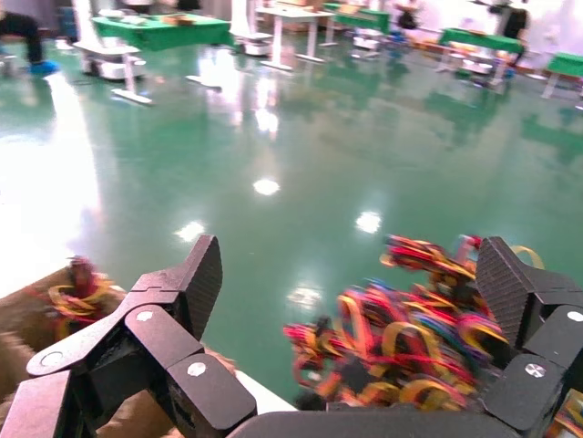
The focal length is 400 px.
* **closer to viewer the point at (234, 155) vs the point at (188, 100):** point at (234, 155)
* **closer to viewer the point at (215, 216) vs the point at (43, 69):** point at (215, 216)
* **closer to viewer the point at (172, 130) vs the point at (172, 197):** point at (172, 197)
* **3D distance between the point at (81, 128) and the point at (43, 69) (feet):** 5.2
